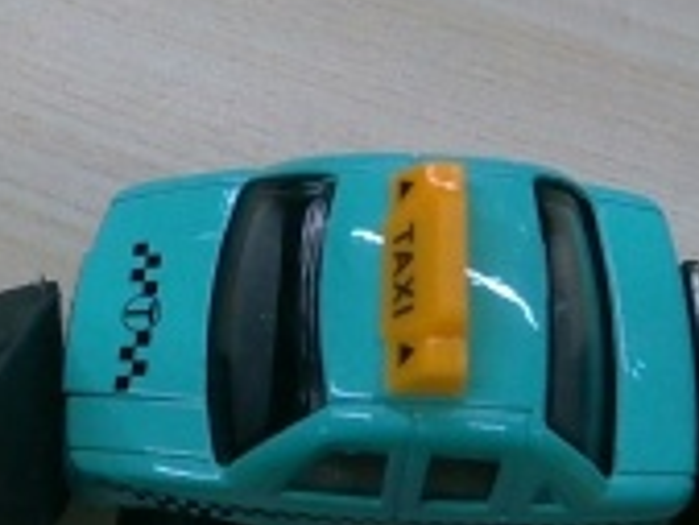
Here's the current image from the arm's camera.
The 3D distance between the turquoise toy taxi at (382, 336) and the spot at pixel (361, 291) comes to 4mm.
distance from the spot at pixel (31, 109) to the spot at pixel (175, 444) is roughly 68mm
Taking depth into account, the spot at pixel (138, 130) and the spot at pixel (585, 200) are 66mm apart.
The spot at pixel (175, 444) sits 74mm from the camera.
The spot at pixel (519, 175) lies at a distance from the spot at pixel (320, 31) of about 61mm.
